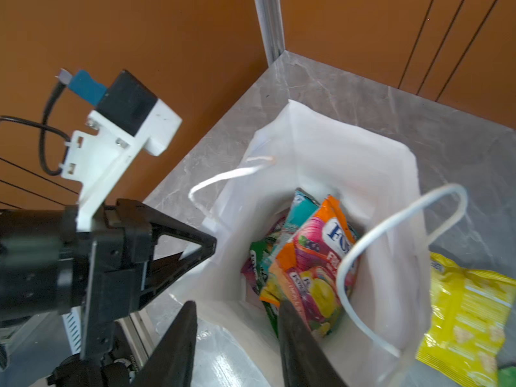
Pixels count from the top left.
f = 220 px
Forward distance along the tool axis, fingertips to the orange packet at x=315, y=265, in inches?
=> 6.0 in
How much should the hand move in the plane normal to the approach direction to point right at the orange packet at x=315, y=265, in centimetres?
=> right: 10.2 cm, down: 12.5 cm
